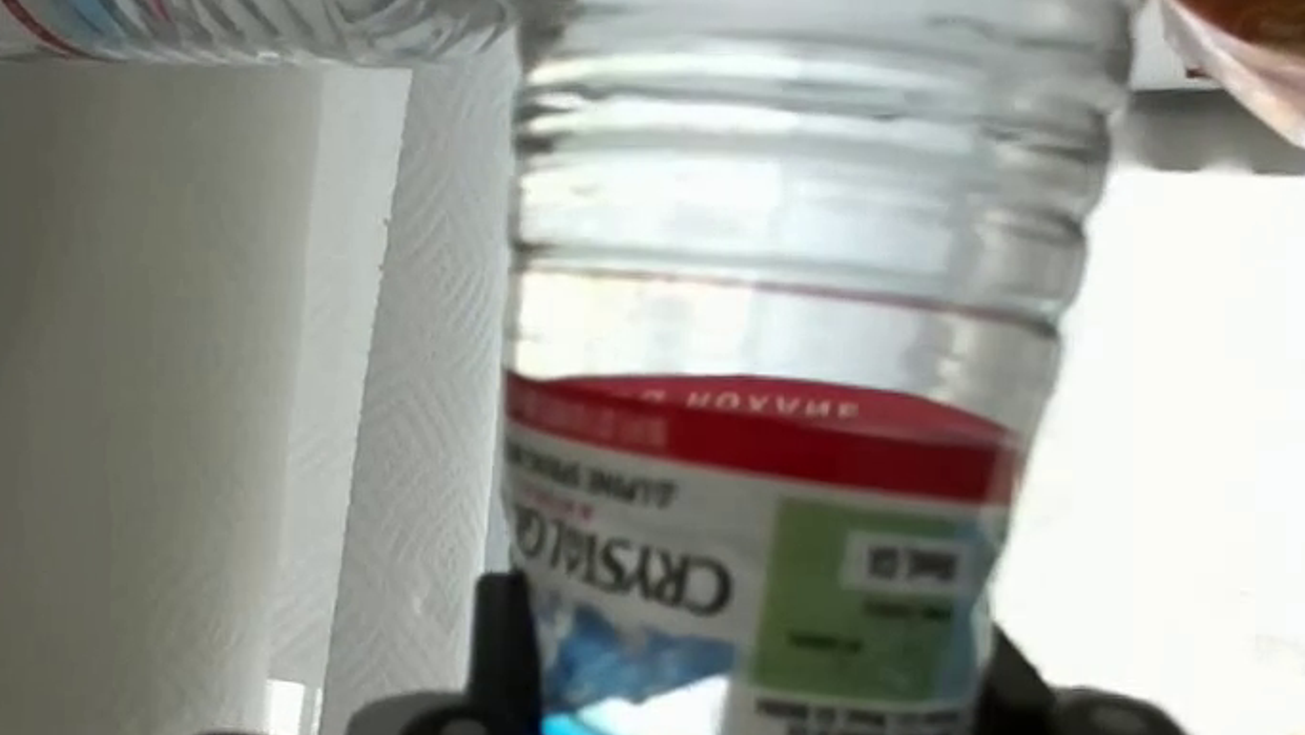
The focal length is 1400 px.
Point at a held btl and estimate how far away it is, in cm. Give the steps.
Location: (796, 237)
Endpoints: (510, 317), (1054, 380)
Apparent span = sqrt((1054 - 510)**2 + (380 - 317)**2) = 548 px
Physical span ~ 5.1 cm
Distance = focal length * physical span / apparent span = 1400 * 5.1 / 548 = 13.0 cm
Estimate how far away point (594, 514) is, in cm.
13.1
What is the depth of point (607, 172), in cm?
12.9
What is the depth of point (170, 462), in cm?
48.7
